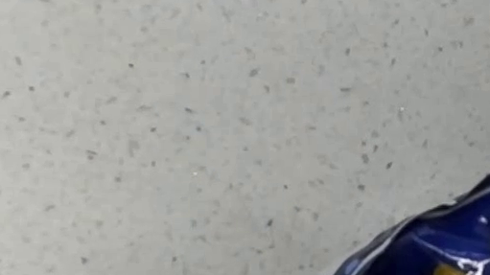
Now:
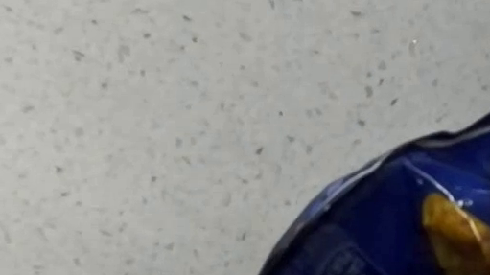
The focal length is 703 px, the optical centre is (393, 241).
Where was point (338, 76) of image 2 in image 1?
[336, 147]
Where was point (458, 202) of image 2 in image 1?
[465, 269]
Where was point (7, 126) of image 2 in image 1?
[31, 226]
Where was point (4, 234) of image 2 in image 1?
out of view
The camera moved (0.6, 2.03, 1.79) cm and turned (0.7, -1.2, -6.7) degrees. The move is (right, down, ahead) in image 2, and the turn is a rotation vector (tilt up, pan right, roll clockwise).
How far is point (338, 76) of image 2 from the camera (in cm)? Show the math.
Match in image 1: (336, 147)
Lens distortion: small
Without the rotation = (336, 147) rotated by (-0.7, 1.2, 6.7) degrees = (362, 151)
Shift in y = 151 − 76 = 75 px
Pixels from centre = 151 − 241 = -90 px
Depth = (focal length × move down − pixels from centre × move ahead) ÷ shift = (703 × 2.03 − (-90) × 1.79) ÷ 75 = (1427.09 − (-161.1)) ÷ 75 = 1588.19 ÷ 75 = 21.2 cm
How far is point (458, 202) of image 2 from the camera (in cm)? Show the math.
Match in image 1: (465, 269)
Lens distortion: small
Without the rotation = (465, 269) rotated by (-0.7, 1.2, 6.7) degrees = (476, 287)
Shift in y = 287 − 202 = 85 px
Pixels from centre = 287 − 241 = 46 px
Depth = (focal length × move down − pixels from centre × move ahead) ÷ shift = (703 × 2.03 − 46 × 1.79) ÷ 85 = (1427.09 − 82.34) ÷ 85 = 1344.75 ÷ 85 = 15.8 cm
